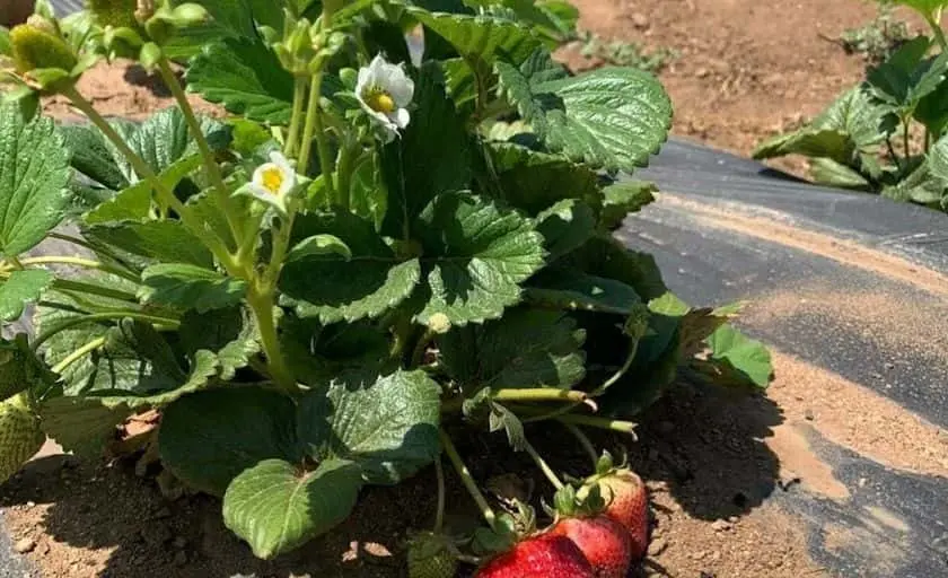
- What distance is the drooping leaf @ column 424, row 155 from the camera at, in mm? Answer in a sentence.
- The depth of the drooping leaf @ column 424, row 155 is 752 mm.
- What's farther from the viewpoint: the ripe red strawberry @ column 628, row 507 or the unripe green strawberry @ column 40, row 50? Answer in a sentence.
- In this photo, of the ripe red strawberry @ column 628, row 507 and the unripe green strawberry @ column 40, row 50, the more distant one is the ripe red strawberry.
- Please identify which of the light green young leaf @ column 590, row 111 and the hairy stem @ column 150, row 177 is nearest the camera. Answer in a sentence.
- Between the light green young leaf @ column 590, row 111 and the hairy stem @ column 150, row 177, the one more in the foreground is the hairy stem.
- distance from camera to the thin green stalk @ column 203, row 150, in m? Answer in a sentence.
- The depth of the thin green stalk @ column 203, row 150 is 0.659 m.
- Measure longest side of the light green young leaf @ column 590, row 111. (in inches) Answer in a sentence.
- The overall length of the light green young leaf @ column 590, row 111 works out to 2.7 in.
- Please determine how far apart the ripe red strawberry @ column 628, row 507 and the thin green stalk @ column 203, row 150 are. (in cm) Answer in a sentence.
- A string stretched from the ripe red strawberry @ column 628, row 507 to the thin green stalk @ column 203, row 150 would measure 22.2 cm.
